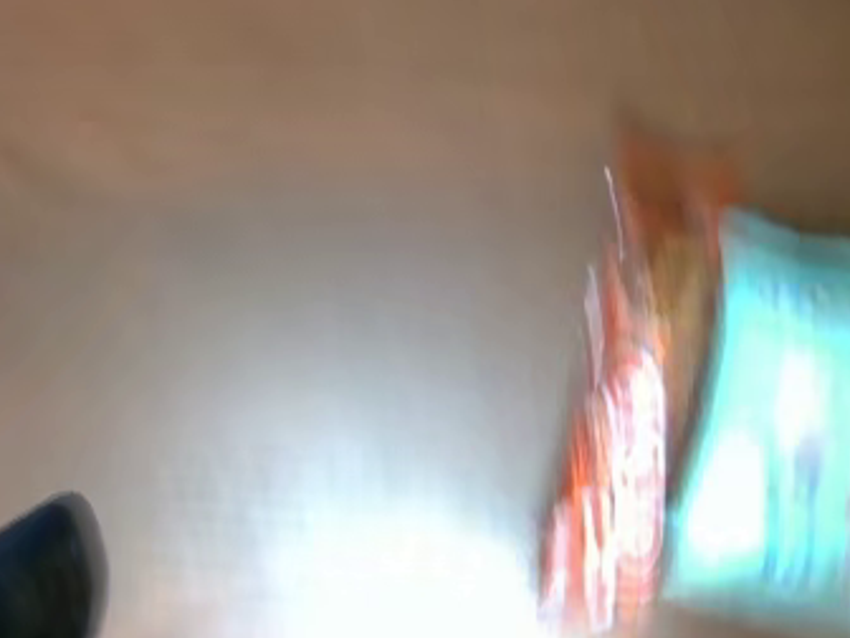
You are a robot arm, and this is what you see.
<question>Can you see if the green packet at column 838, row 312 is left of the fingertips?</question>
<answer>No.</answer>
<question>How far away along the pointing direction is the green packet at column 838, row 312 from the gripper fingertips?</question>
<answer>7.4 in.</answer>
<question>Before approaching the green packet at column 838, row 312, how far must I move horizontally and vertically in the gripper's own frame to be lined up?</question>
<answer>5.2 in right / 2.8 in down.</answer>
